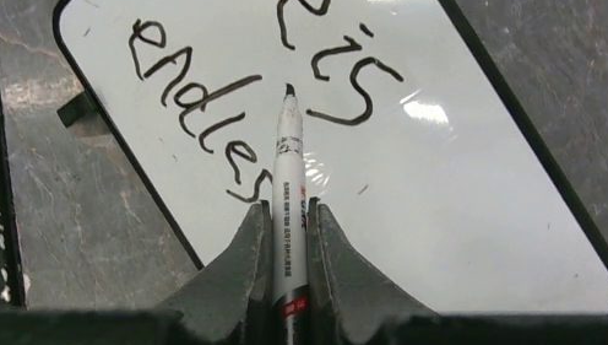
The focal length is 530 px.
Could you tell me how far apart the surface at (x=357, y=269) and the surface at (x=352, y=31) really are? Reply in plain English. The straight-line distance between the surface at (x=357, y=269) and the surface at (x=352, y=31) is 7 inches.
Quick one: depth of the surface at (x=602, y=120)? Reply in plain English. The range from the camera to the surface at (x=602, y=120) is 17 inches.
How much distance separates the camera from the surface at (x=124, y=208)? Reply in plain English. The photo places the surface at (x=124, y=208) at a depth of 14 inches.
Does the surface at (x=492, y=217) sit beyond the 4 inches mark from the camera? Yes
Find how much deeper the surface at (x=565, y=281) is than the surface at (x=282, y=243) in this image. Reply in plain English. Depth-wise, the surface at (x=565, y=281) exceeds the surface at (x=282, y=243) by 5 inches.
